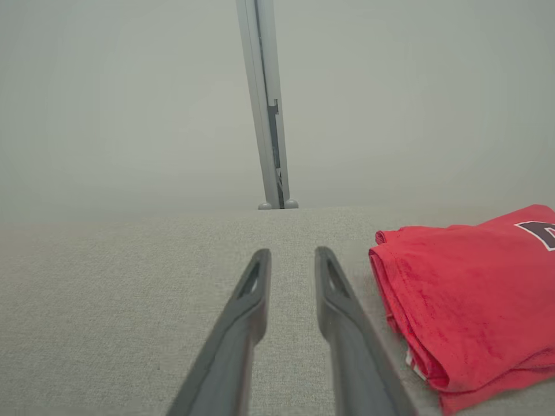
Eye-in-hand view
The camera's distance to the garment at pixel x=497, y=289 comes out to 21.4 cm.
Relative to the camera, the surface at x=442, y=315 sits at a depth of 21.4 cm.
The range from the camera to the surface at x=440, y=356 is 18.7 cm.
